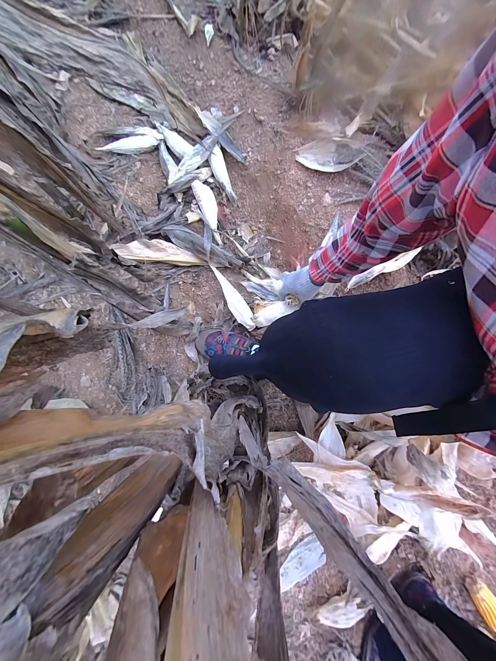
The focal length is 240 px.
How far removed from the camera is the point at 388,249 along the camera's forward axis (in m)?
0.37

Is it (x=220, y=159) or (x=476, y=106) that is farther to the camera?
(x=220, y=159)

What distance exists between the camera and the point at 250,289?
0.71 meters

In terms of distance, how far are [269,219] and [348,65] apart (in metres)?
0.49

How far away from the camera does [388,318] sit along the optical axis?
12.09 inches

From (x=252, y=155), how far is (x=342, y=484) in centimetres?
94.9

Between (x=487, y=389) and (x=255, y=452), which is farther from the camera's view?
(x=487, y=389)

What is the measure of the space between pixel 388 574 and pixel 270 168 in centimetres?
112.3

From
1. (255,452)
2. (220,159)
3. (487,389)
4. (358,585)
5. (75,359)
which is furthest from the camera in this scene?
(220,159)

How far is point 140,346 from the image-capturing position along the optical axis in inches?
24.43

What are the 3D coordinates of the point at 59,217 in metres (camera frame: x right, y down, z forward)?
(-0.236, -0.141, 0.301)

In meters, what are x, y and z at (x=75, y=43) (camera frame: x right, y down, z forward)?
(-0.159, -0.263, 0.222)

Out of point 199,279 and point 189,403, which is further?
point 199,279

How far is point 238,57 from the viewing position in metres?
0.77

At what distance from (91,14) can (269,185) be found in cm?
98.7

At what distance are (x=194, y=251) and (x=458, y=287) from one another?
0.58m

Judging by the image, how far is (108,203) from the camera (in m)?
0.36

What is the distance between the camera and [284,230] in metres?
0.72

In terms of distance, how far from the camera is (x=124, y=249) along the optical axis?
61.6cm

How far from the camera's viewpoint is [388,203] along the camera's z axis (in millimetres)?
280

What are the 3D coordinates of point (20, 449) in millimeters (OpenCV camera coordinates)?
(-67, 35, 71)

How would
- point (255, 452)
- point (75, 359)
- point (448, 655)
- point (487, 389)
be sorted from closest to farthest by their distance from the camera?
1. point (448, 655)
2. point (255, 452)
3. point (487, 389)
4. point (75, 359)

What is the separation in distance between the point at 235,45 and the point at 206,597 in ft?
3.98
